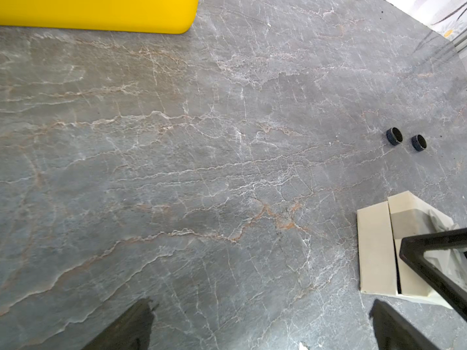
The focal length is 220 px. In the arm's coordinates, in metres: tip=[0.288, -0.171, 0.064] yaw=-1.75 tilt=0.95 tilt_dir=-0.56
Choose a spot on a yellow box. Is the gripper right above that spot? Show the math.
Yellow box: at (148, 13)
Spot straight below the gripper: (223, 300)
Error right in the image ≈ -0.073 m
Error up in the image ≈ 0.177 m
Image right, in the arm's axes = (cos(yaw), sin(yaw)) = (cos(-1.75), sin(-1.75)) = (-0.178, -0.984)
Image up, in the arm's axes = (-sin(yaw), cos(yaw)) = (0.984, -0.178)
Move = error right × image right + error up × image up = -0.073 × (-0.178, -0.984) + 0.177 × (0.984, -0.178) = (0.187, 0.040) m
New position = tip + move = (0.288, -0.171) + (0.187, 0.040) = (0.475, -0.131) m
Length of the move = √(0.187² + 0.040²) = 0.191 m
Lined up (within 0.02 m)? 0.191 ≥ 0.02, so no
